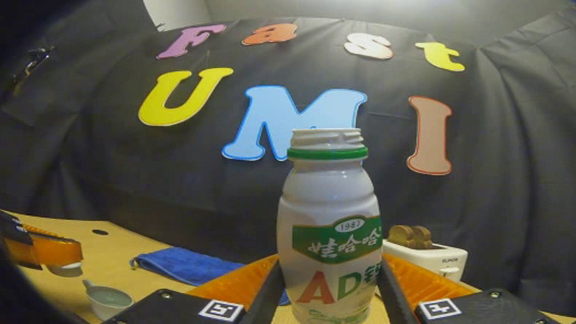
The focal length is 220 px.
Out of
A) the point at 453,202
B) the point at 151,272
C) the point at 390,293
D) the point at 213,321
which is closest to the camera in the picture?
the point at 213,321

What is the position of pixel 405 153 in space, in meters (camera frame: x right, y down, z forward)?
(0.304, -0.030, 0.516)

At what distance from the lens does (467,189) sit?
0.467 m

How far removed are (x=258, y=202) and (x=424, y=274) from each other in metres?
0.459

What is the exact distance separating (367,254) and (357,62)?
0.644 m

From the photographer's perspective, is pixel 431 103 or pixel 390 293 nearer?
pixel 390 293

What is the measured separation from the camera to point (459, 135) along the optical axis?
50.6 centimetres

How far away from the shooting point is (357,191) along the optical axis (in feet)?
0.326

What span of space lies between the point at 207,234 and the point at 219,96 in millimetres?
429

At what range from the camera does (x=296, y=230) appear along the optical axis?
0.336 ft

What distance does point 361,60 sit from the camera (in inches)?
22.61

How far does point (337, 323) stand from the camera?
0.104 meters

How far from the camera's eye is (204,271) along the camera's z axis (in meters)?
0.326

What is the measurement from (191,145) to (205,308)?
56.5 centimetres

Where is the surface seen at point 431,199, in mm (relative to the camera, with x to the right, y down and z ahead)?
(377, 106, 484)

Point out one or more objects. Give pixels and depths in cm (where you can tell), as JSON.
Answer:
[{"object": "teapot lid", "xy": [65, 268]}, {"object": "white toaster", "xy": [427, 257], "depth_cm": 26.8}, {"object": "folded blue cloth", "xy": [180, 263], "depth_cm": 32.7}, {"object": "water bottle", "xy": [329, 231]}]

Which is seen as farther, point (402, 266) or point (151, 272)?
point (151, 272)

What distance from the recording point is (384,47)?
0.577 meters
